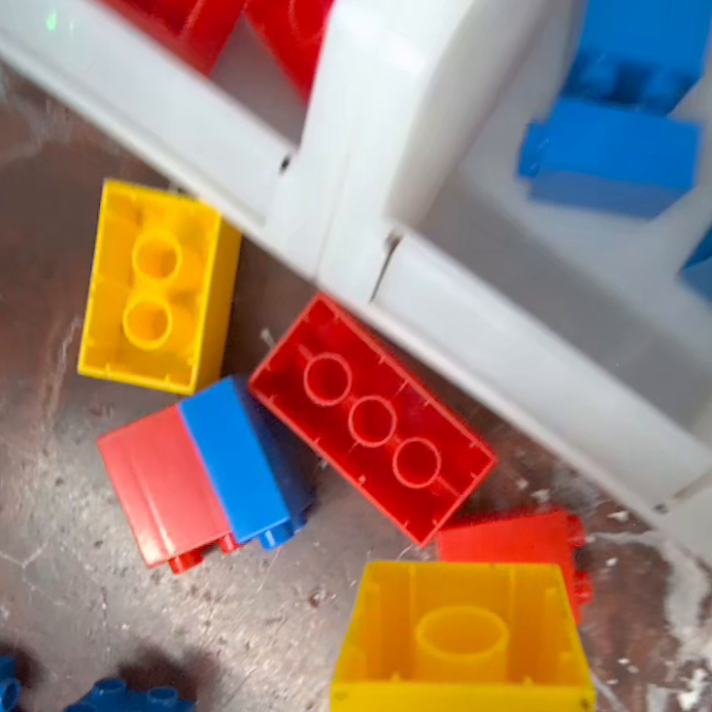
Tell me if the red lego near 333,384 would slide into a 1 centimetre opening without touching the sides.
(a) No (b) Yes
=> a
How long is the red lego near 333,384 physically?
(a) 21.0 centimetres (b) 38.1 centimetres (c) 6.4 centimetres (d) 11.6 centimetres
=> c
Camera distance of the red lego near 333,384?
(a) 18.1 centimetres (b) 10.7 centimetres
=> a
